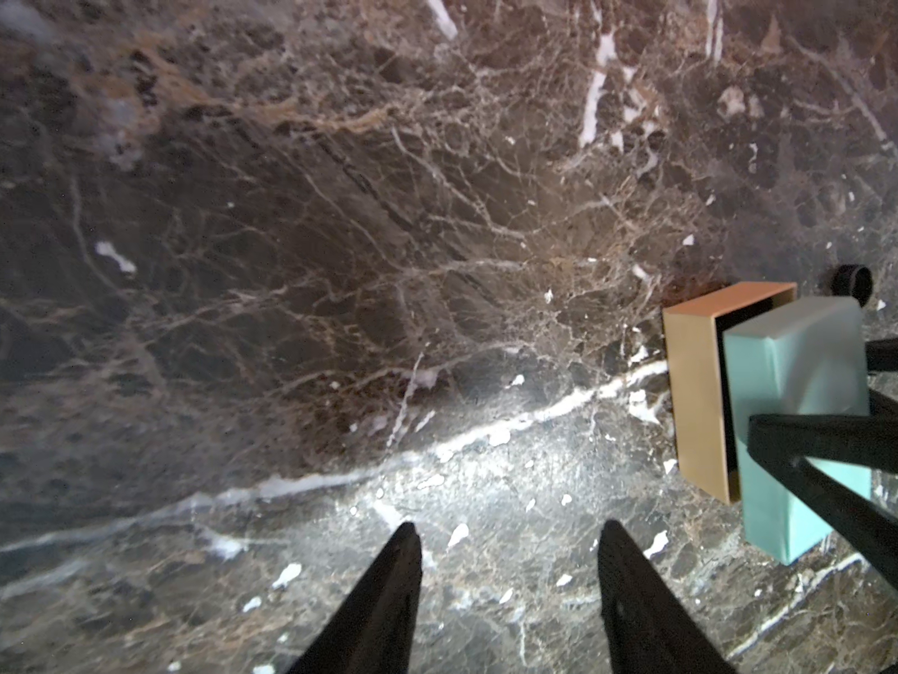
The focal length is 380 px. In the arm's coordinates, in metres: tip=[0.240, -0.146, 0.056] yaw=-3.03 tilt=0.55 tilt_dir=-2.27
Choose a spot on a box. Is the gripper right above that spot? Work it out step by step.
Box: at (697, 321)
Spot straight below the gripper: (457, 466)
Offset right in the picture ≈ 0.091 m
Offset up in the picture ≈ 0.046 m
Picture right, in the arm's axes = (cos(yaw), sin(yaw)) = (cos(-3.03), sin(-3.03)) = (-0.994, -0.111)
Picture up, in the arm's axes = (-sin(yaw), cos(yaw)) = (0.111, -0.994)
Move = offset right × picture right + offset up × picture up = 0.091 × (-0.994, -0.111) + 0.046 × (0.111, -0.994) = (-0.085, -0.056) m
Goal = tip + move = (0.240, -0.146) + (-0.085, -0.056) = (0.155, -0.202) m
Length of the move = √((-0.085)² + (-0.056)²) = 0.102 m
Lined up (within 0.02 m)? 0.102 ≥ 0.02, so no
